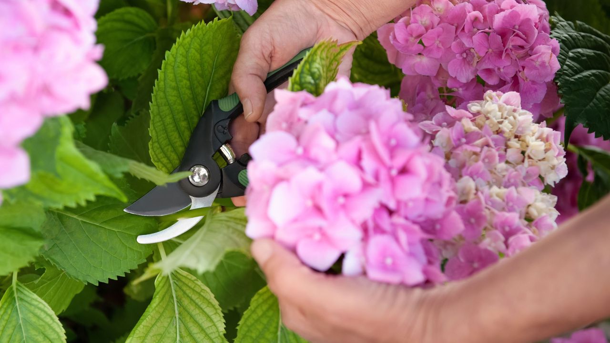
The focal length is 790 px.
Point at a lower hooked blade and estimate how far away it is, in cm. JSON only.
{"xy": [180, 223], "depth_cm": 60.1}
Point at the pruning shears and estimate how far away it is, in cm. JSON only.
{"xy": [205, 164], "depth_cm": 59.9}
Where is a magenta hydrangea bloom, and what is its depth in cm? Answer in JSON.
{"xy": [352, 186], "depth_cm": 45.2}
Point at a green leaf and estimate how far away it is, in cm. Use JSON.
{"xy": [189, 87], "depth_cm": 62.6}
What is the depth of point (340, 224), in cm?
45.4
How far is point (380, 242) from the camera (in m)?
0.458
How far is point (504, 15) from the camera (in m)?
0.639
